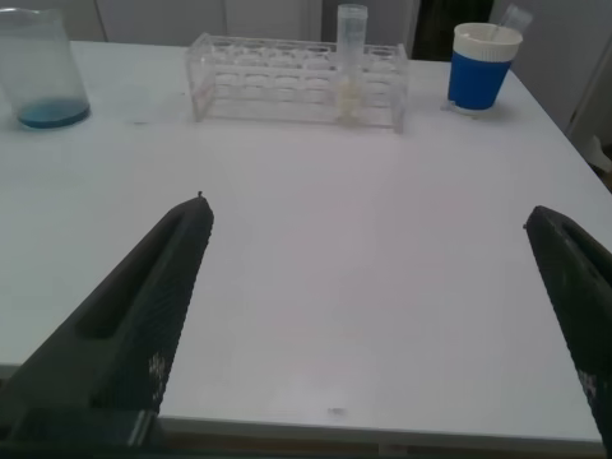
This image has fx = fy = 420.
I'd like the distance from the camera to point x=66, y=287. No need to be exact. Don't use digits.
Thirty centimetres
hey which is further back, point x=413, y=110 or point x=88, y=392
Point x=413, y=110
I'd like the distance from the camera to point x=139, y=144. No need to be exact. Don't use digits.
Forty-five centimetres
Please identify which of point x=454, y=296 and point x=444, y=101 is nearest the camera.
Point x=454, y=296
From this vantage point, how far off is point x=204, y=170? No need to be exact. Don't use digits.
Forty-one centimetres
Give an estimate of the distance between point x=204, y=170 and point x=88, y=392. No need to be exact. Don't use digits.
Thirty-six centimetres
